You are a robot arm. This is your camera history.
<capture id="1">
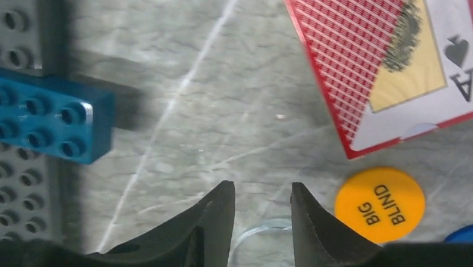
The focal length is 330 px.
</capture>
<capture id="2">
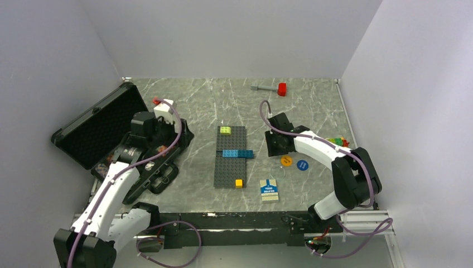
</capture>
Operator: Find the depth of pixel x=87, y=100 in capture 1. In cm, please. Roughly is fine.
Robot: Roughly 15 cm
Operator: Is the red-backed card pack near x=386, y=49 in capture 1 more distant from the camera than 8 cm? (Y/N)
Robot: Y
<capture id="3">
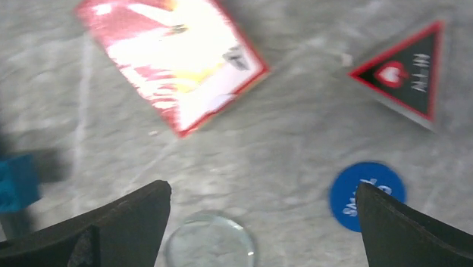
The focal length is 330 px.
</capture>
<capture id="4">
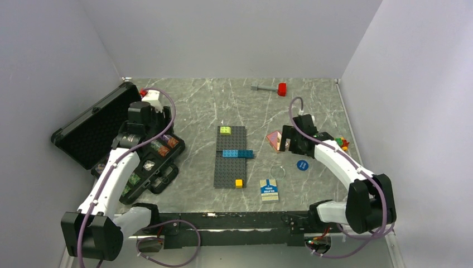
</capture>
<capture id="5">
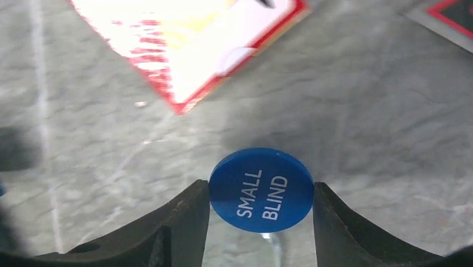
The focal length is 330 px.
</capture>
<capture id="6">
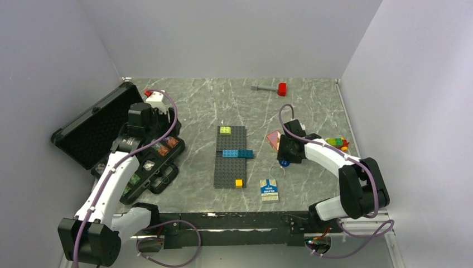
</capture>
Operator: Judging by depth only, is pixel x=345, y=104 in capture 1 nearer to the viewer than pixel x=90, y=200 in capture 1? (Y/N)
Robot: Y
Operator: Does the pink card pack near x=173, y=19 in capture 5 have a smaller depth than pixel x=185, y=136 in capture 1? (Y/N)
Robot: Y
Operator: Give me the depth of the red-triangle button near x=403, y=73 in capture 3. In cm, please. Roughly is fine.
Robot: Roughly 18 cm
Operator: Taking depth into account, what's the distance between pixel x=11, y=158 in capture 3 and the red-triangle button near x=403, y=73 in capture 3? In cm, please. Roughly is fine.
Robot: Roughly 24 cm
